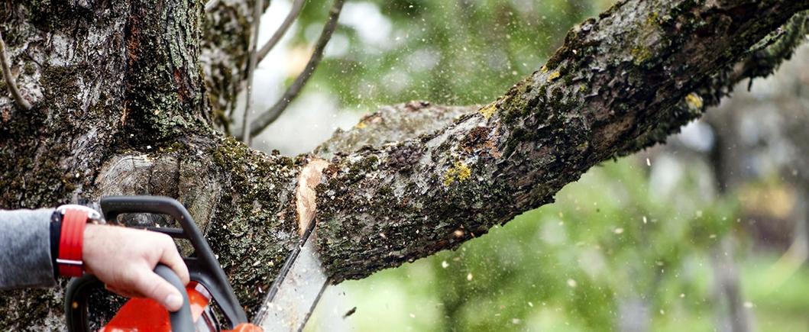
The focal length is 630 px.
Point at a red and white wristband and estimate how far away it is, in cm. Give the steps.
Pixel: (72, 236)
Endpoints: (67, 275), (78, 205)
Size in the image = √((78 − 67)² + (275 − 205)²) = 71 px
Physical size ≈ 6.5 cm
Distance = focal length × physical size ÷ size in the image = 630 × 6.5 ÷ 71 = 57.7 cm
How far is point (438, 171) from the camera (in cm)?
82.6
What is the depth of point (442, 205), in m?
0.832
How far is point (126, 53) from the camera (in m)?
0.830
